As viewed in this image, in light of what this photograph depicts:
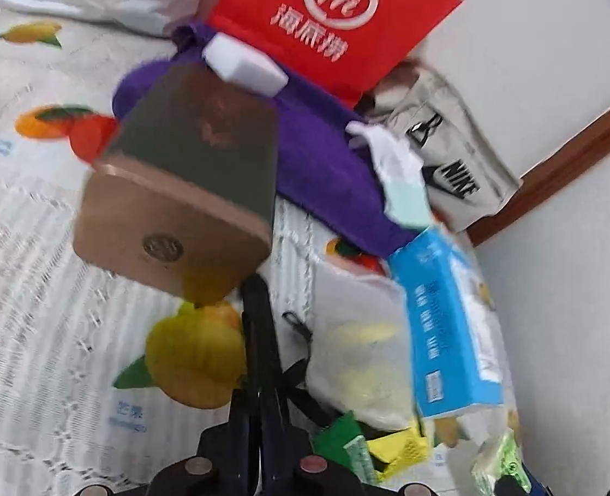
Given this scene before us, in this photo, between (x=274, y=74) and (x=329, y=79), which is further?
(x=329, y=79)

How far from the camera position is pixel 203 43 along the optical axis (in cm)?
28.3

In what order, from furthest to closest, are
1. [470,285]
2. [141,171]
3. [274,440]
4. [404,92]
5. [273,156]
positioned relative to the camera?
[404,92] → [470,285] → [273,156] → [141,171] → [274,440]

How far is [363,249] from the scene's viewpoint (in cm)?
29.4

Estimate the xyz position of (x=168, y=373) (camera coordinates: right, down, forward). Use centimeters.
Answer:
(-6.1, 5.5, 13.3)

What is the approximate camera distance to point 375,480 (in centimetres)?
15.3

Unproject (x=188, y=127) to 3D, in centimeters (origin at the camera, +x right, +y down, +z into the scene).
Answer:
(-5.0, -5.7, 13.9)

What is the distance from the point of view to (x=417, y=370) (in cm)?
25.6

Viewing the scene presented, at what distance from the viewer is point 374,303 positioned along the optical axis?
219 millimetres

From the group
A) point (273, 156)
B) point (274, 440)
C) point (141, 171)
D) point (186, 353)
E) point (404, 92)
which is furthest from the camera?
point (404, 92)

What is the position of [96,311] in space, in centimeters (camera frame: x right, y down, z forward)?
(-9.2, 2.5, 12.7)

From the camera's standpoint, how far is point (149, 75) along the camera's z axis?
0.19 meters

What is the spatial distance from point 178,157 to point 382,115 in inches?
16.74

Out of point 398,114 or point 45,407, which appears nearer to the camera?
point 45,407

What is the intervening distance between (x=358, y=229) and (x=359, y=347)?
12.1cm

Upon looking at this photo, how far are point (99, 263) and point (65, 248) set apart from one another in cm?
2.0

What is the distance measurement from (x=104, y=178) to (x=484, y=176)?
578mm

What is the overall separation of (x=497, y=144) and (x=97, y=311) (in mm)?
774

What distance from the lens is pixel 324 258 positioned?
0.26m

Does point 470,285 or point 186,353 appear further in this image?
point 470,285

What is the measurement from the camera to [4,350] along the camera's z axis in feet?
0.29

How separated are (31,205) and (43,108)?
0.09 meters

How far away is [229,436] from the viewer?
82 mm
